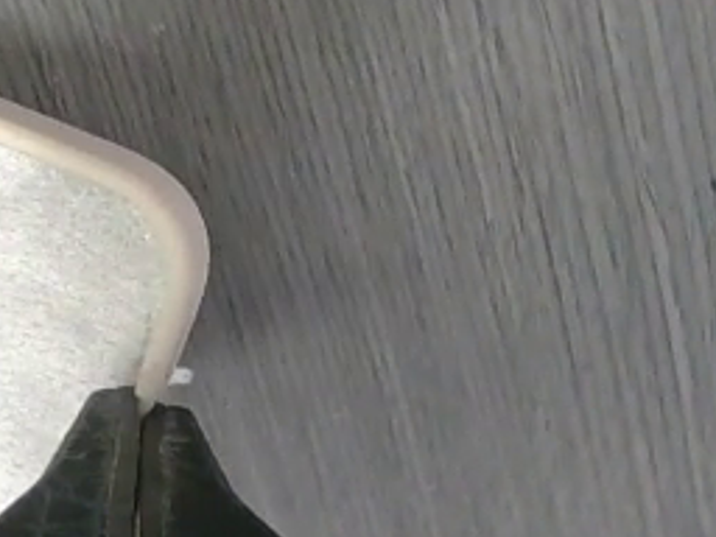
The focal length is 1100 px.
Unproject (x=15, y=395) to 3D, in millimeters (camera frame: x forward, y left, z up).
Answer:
(152, 49, -18)

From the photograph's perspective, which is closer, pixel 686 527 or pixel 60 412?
pixel 60 412

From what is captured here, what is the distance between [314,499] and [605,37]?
97 millimetres

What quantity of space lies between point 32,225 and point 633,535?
0.14 metres

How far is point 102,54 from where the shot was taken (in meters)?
0.18

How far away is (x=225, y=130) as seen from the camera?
0.606ft

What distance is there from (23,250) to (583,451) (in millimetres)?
122

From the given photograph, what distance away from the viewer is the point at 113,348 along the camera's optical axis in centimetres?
14.7

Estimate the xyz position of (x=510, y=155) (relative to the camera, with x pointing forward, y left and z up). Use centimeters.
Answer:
(19.9, -2.6, 2.0)

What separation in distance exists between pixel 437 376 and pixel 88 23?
0.09 meters

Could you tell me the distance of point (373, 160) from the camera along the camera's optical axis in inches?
7.60

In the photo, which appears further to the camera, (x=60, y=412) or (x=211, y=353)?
(x=211, y=353)

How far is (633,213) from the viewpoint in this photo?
208mm

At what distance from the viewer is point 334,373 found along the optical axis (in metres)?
0.20

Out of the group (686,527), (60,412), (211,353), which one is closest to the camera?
(60,412)

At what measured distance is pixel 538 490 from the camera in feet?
0.72

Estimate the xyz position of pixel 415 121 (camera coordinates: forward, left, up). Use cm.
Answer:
(19.3, -0.9, 2.5)

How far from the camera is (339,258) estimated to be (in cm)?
19.6

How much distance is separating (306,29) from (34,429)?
0.08 metres

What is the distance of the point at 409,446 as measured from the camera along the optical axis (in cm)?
21.0

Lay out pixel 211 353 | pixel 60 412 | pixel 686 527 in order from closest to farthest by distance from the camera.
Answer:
1. pixel 60 412
2. pixel 211 353
3. pixel 686 527

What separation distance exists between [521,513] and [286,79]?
0.318ft
